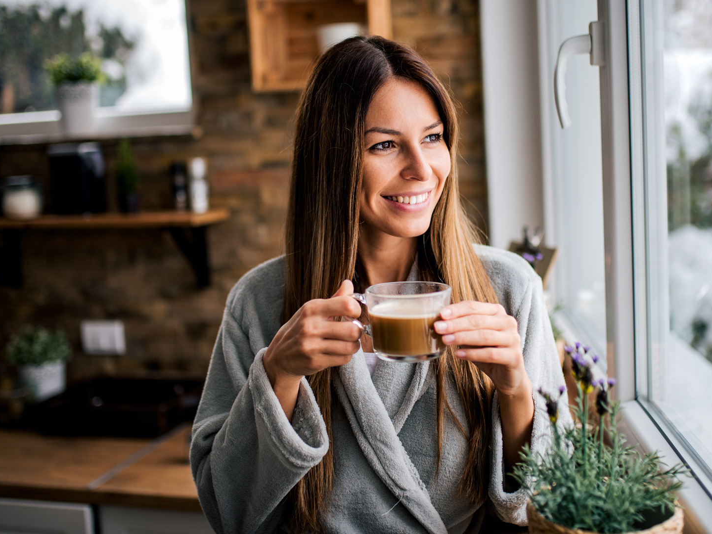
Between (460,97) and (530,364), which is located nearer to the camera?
(530,364)

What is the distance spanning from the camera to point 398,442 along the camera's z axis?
1.19m

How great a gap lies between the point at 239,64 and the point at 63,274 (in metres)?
1.19

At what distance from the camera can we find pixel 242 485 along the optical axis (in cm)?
120

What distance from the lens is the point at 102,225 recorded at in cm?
256

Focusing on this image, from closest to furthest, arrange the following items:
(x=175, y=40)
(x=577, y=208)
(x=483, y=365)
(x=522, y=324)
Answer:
(x=483, y=365), (x=522, y=324), (x=577, y=208), (x=175, y=40)

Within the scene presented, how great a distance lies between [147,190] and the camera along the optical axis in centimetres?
272

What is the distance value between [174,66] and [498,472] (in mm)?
2204

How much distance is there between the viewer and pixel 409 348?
916 mm

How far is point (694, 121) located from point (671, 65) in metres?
0.12

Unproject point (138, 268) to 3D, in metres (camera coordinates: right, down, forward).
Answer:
(-0.90, 0.01, 2.79)

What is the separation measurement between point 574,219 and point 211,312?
1479mm

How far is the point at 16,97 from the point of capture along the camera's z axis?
2.93m

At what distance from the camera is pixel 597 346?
5.81 feet

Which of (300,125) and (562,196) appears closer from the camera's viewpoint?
(300,125)

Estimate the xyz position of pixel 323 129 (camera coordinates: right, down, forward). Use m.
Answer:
(-0.06, -0.25, 1.22)

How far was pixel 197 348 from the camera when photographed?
2.76m

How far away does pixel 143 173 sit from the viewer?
2.71 metres

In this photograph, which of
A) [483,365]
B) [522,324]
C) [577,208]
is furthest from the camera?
[577,208]

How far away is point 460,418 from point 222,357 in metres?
0.48

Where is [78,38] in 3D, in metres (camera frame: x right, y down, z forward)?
(-1.16, -0.96, 2.84)

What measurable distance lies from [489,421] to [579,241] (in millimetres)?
1012

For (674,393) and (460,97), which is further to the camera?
(460,97)
